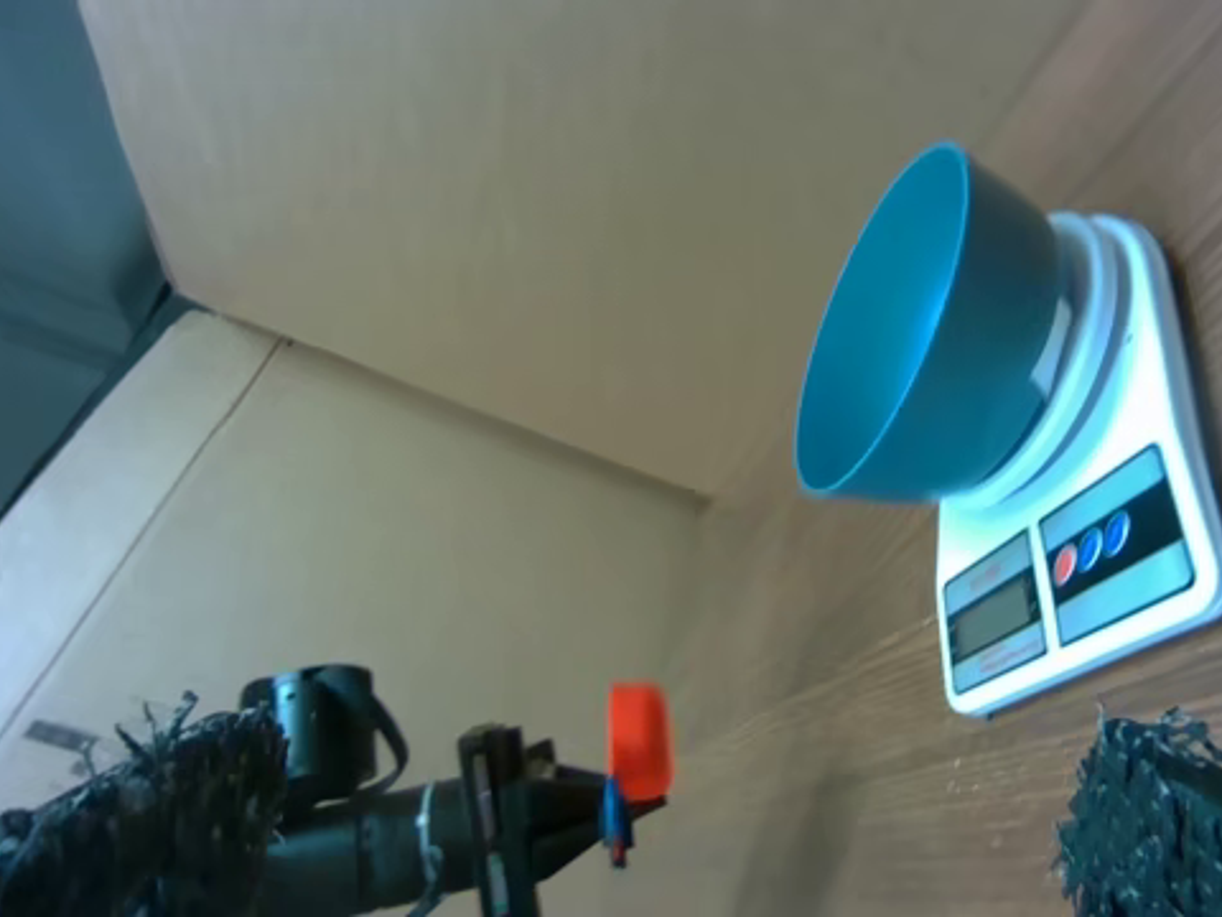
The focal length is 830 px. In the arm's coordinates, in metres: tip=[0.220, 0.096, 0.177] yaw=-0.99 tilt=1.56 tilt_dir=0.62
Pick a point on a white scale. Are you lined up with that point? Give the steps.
White scale: pixel (1088, 561)
Where the gripper would land if lowered straight down: right of the picture
Offset right in the picture ≈ -0.040 m
Offset up in the picture ≈ 0.190 m
Picture right, in the arm's axes = (cos(yaw), sin(yaw)) = (cos(-0.99), sin(-0.99)) = (0.549, -0.836)
Picture up, in the arm's axes = (-sin(yaw), cos(yaw)) = (0.836, 0.549)
Move = offset right × picture right + offset up × picture up = -0.040 × (0.549, -0.836) + 0.190 × (0.836, 0.549) = (0.137, 0.138) m
New position = tip + move = (0.220, 0.096) + (0.137, 0.138) = (0.357, 0.234) m
Length of the move = √(0.137² + 0.138²) = 0.194 m
Lined up (within 0.02 m)? 0.194 ≥ 0.02, so no
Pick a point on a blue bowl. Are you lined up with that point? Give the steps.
Blue bowl: pixel (925, 403)
Where the gripper would land if lowered straight down: right of the picture
Offset right in the picture ≈ -0.014 m
Offset up in the picture ≈ 0.217 m
Picture right, in the arm's axes = (cos(yaw), sin(yaw)) = (cos(-0.99), sin(-0.99)) = (0.549, -0.836)
Picture up, in the arm's axes = (-sin(yaw), cos(yaw)) = (0.836, 0.549)
Move = offset right × picture right + offset up × picture up = -0.014 × (0.549, -0.836) + 0.217 × (0.836, 0.549) = (0.174, 0.131) m
New position = tip + move = (0.220, 0.096) + (0.174, 0.131) = (0.394, 0.227) m
Length of the move = √(0.174² + 0.131²) = 0.218 m
Lined up (within 0.02 m)? 0.218 ≥ 0.02, so no
